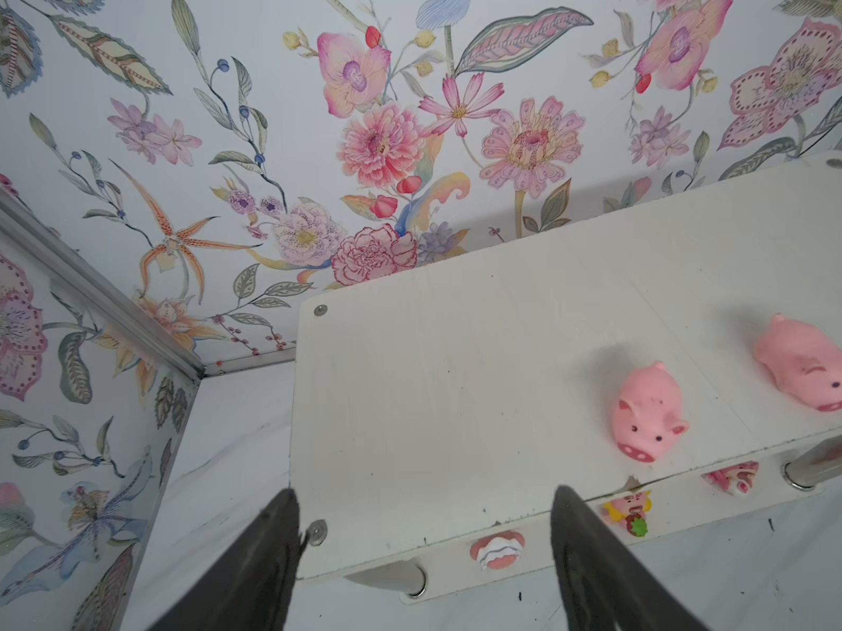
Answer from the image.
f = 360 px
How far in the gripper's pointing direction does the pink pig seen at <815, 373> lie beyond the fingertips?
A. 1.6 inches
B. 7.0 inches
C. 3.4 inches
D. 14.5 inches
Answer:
C
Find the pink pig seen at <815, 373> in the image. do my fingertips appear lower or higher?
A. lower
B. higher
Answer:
A
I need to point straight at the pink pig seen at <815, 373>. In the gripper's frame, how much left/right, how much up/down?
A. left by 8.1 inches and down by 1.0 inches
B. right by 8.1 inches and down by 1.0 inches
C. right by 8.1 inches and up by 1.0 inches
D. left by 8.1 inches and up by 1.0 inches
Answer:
B
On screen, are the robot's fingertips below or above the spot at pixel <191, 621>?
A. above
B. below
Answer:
A
